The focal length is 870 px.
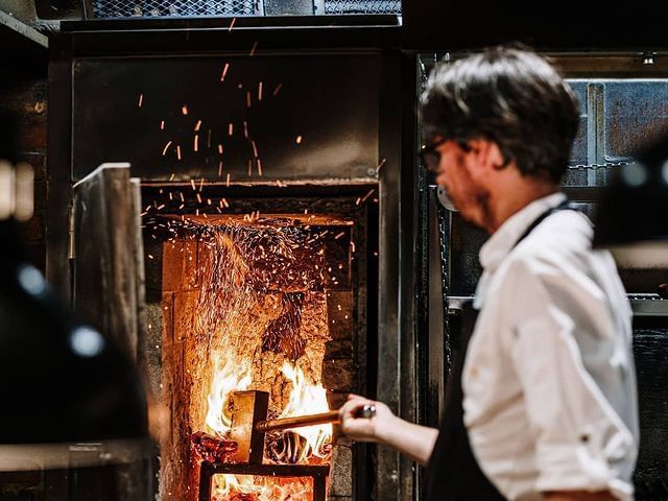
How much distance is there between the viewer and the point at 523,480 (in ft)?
6.09

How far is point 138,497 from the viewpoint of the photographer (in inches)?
124

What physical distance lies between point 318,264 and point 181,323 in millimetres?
1028

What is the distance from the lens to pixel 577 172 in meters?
4.64

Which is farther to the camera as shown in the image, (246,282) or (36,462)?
(246,282)

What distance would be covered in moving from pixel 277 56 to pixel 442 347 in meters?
1.57

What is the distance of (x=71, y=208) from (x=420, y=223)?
1609 mm

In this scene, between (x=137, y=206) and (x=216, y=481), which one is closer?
(x=137, y=206)

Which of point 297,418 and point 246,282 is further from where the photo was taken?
point 246,282

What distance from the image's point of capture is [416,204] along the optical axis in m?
3.92

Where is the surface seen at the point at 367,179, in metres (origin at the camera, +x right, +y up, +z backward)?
(0.15, 0.32, -3.90)

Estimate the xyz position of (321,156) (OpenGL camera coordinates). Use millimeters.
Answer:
(-54, 422, -3910)

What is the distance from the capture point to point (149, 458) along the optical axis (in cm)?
341

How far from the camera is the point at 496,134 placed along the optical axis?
2043 millimetres

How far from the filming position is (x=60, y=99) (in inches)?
159

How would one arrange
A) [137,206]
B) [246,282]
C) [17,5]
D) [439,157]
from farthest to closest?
[246,282], [17,5], [137,206], [439,157]

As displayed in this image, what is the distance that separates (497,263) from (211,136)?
2.17 m

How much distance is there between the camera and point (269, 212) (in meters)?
4.36

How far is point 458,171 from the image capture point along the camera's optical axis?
212 centimetres

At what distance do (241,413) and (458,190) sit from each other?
3.57 m

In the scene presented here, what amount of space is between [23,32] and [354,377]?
2.32 metres

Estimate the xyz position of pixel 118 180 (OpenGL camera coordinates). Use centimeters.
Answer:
(-71, 23, -289)

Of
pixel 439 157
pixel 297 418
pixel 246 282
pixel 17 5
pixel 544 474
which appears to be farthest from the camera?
pixel 246 282
